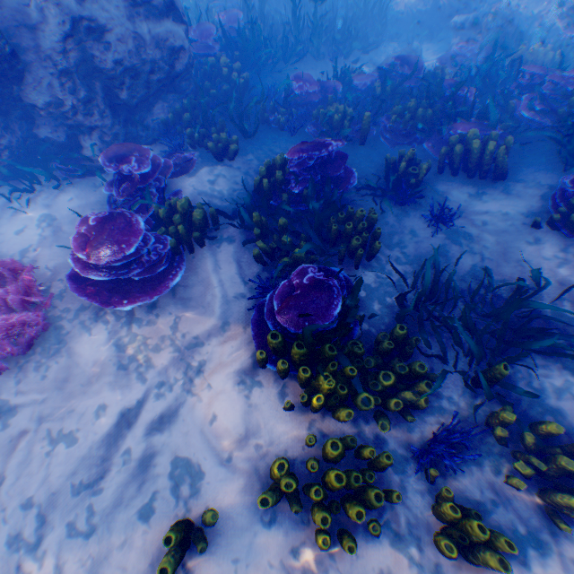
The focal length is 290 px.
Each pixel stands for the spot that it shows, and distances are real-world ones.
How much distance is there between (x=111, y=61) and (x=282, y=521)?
7684 millimetres

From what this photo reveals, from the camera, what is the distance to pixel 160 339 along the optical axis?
13.4 feet

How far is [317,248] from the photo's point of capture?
4.95 metres

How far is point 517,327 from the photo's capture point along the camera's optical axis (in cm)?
386

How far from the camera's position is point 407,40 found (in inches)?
482

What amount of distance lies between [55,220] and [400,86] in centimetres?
970

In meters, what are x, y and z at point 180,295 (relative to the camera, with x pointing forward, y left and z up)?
(4.50, 1.67, -0.13)

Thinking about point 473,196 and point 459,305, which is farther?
point 473,196

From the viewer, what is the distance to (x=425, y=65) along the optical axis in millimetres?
10648

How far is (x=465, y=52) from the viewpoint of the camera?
9.04 metres

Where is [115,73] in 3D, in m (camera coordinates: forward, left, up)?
(5.40, 3.23, 4.01)

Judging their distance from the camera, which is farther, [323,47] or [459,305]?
[323,47]

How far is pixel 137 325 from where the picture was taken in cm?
422

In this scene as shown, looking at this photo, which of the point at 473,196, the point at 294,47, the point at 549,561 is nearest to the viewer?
the point at 549,561

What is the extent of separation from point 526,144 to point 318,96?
493 centimetres

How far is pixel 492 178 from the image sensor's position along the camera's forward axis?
5.43m

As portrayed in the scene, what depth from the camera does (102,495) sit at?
3.07 meters

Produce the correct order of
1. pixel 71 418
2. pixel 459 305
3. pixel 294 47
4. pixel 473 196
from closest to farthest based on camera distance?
1. pixel 71 418
2. pixel 459 305
3. pixel 473 196
4. pixel 294 47

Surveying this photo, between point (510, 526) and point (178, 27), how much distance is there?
9.86 meters

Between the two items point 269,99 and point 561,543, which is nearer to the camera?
point 561,543

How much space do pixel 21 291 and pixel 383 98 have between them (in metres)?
8.79

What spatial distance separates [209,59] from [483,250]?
26.2 feet

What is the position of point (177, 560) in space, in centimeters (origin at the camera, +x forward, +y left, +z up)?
(252, 96, -241)
